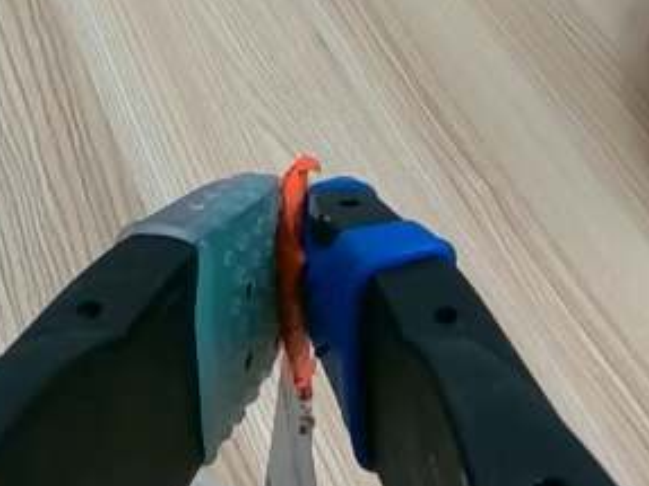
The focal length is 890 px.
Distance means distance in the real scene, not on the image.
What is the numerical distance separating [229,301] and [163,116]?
393 millimetres

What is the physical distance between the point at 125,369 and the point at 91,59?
44.9 cm

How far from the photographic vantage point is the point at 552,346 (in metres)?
0.435

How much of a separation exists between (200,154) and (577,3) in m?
0.281

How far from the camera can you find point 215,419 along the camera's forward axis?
0.376ft

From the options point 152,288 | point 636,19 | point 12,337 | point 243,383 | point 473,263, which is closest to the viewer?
point 152,288

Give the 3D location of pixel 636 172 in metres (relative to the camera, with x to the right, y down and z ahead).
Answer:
(0.181, -0.041, 0.502)

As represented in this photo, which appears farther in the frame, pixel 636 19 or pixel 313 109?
pixel 636 19

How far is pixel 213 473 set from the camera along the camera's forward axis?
1.258ft

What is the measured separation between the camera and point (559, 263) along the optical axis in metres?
0.462

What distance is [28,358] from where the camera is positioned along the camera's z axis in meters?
0.080

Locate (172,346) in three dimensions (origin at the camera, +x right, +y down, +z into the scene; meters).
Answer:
(-0.016, 0.011, 0.098)

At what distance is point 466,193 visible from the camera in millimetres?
481

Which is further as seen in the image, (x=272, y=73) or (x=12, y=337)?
(x=272, y=73)

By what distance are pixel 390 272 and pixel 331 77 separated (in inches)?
16.94

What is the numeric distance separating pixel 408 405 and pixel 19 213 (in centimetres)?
39.2

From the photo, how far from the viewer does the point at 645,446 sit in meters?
0.410

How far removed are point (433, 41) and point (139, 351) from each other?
48.2 centimetres

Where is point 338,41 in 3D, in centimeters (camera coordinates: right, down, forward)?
(0.9, -12.3, 53.6)

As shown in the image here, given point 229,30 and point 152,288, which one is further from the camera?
point 229,30

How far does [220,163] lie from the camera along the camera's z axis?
1.561 feet

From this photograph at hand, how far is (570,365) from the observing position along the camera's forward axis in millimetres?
430

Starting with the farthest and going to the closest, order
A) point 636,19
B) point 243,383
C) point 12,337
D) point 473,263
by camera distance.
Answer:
point 636,19, point 473,263, point 12,337, point 243,383
